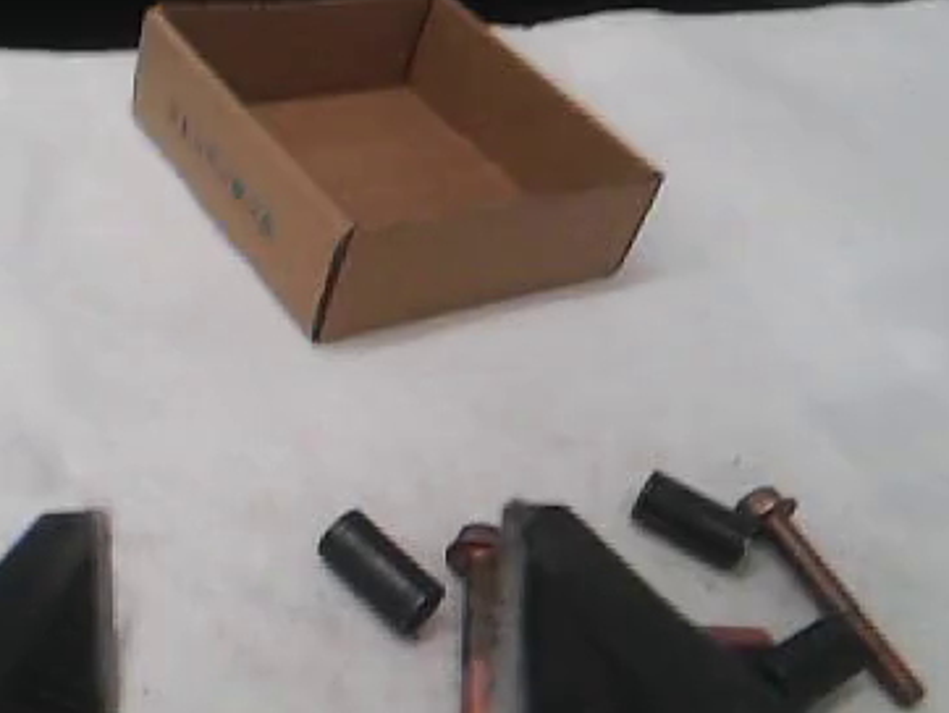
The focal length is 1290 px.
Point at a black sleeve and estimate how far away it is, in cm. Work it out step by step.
Position in the image: (384, 575)
Opposite edges: (328, 528), (428, 617)
Span in the image = sqrt((428 - 328)**2 + (617 - 528)**2) = 134 px
True span ~ 3.6 cm
Distance = focal length * true span / span in the image = 1290 * 3.6 / 134 = 34.7 cm
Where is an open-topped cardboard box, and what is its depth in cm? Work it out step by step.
Position in the image: (475, 250)
Opposite edges: (179, 175), (637, 154)
Span in the image = sqrt((637 - 179)**2 + (175 - 154)**2) = 458 px
True span ~ 17.7 cm
Distance = focal length * true span / span in the image = 1290 * 17.7 / 458 = 49.9 cm
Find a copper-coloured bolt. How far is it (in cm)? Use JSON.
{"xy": [475, 627], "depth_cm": 35.4}
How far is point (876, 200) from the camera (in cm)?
61.1
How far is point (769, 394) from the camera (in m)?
0.476
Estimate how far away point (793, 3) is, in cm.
80.3
